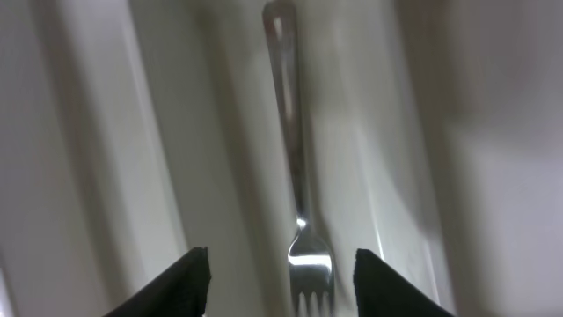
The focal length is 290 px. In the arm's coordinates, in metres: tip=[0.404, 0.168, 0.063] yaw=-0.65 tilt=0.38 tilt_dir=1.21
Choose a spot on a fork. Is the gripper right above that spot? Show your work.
Fork: at (310, 258)
Going straight down, the gripper lands at: (292, 212)
Offset right in the image ~ 0.010 m
Offset up in the image ~ -0.025 m
Image right, in the arm's axes = (cos(yaw), sin(yaw)) = (cos(-0.65), sin(-0.65)) = (0.796, -0.605)
Image up, in the arm's axes = (-sin(yaw), cos(yaw)) = (0.605, 0.796)
Move = offset right * image right + offset up * image up = 0.010 * (0.796, -0.605) + (-0.025) * (0.605, 0.796) = (-0.007, -0.026) m
New position = tip + move = (0.404, 0.168) + (-0.007, -0.026) = (0.397, 0.142) m
Length of the move = sqrt((-0.007)**2 + (-0.026)**2) = 0.027 m
Lined up (within 0.02 m)? 0.027 >= 0.02, so no
